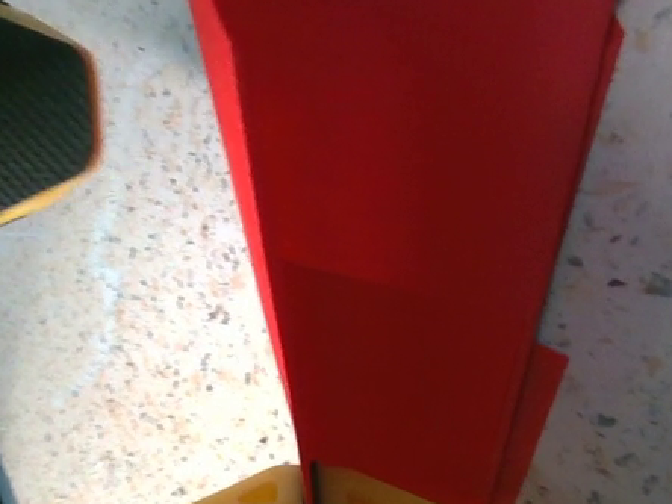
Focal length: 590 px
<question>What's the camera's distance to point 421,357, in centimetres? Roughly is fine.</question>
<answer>10cm</answer>
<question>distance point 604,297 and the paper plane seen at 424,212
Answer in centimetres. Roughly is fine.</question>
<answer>3cm</answer>
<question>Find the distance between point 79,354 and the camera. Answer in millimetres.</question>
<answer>232mm</answer>
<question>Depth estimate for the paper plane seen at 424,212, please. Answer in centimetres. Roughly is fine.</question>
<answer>10cm</answer>
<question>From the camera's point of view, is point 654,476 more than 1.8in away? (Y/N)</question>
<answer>Y</answer>
